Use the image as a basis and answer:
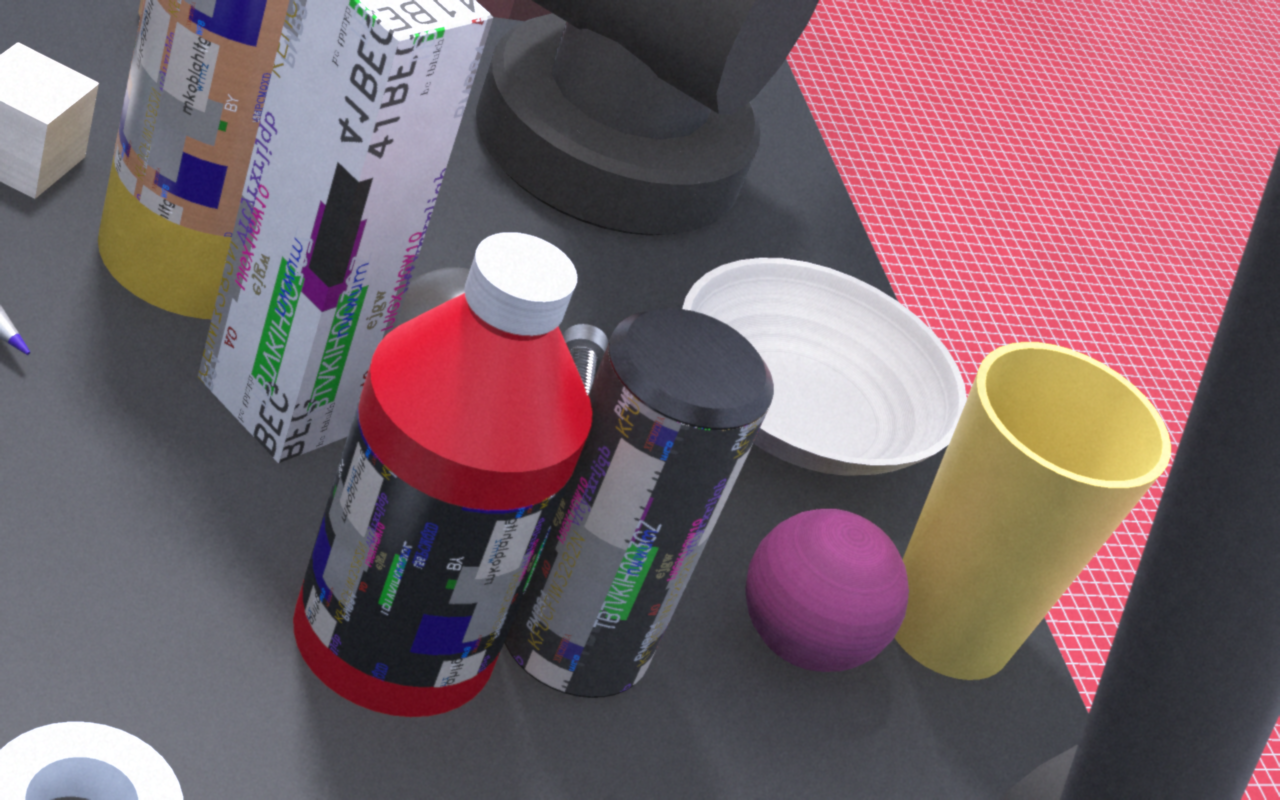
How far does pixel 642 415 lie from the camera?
66.7cm

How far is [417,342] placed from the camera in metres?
0.66

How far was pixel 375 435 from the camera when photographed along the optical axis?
2.163 ft

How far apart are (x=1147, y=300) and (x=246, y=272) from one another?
6.382 ft

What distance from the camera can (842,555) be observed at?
757 mm

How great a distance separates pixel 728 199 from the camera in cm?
96.7

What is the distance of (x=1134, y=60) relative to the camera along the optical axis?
3.00m

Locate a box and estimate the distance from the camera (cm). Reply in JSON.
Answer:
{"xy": [336, 208], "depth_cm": 71.8}

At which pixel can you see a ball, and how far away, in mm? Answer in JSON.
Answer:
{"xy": [827, 590], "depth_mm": 753}

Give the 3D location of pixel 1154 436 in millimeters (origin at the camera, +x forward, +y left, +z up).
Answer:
(770, -177, -13)

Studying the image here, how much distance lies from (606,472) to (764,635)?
4.66 inches

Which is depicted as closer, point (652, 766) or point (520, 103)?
point (652, 766)

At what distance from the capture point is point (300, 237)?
2.414ft

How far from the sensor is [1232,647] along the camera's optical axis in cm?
46.2

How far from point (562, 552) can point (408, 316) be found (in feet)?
0.42

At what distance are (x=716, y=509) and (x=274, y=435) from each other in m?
0.17

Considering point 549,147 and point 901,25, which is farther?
point 901,25

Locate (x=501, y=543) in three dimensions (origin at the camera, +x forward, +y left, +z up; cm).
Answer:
(67.2, 4.2, -4.3)

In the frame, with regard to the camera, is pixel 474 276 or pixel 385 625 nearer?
pixel 474 276
